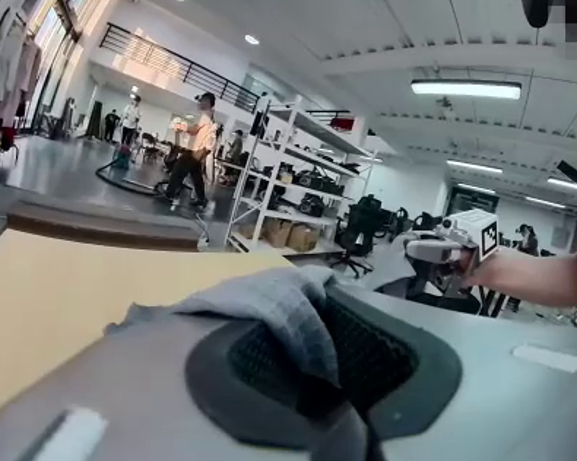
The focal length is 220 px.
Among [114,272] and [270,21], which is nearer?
[114,272]

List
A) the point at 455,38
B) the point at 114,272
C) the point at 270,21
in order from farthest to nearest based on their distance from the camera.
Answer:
the point at 270,21 → the point at 455,38 → the point at 114,272

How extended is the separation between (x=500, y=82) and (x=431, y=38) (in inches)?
31.84

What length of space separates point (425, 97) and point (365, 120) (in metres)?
1.312

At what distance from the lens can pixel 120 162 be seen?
137.89 inches

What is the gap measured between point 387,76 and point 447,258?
3141mm

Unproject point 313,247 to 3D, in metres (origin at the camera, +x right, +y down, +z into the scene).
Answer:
(0.350, 0.245, 3.179)

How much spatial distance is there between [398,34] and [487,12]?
0.926 m

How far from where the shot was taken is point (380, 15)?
1.324 m

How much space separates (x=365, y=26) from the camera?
155.8 centimetres

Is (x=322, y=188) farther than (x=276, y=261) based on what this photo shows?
Yes

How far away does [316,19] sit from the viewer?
1678mm

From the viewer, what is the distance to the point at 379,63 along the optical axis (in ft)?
6.368

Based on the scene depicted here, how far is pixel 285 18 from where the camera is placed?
1.770m

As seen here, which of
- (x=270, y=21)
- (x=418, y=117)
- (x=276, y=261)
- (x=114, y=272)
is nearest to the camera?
(x=114, y=272)

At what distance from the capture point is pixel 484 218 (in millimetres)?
305

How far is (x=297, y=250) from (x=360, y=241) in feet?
2.878

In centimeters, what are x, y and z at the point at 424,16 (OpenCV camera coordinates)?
(118.7, -182.3, 112.6)

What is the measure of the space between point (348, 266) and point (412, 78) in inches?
114.54

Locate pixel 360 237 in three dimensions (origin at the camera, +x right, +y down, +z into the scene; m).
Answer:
(0.986, 0.112, 2.992)

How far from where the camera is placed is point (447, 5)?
89.3 centimetres

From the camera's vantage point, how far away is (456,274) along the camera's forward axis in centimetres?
33.1

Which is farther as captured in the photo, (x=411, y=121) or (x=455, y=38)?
(x=411, y=121)
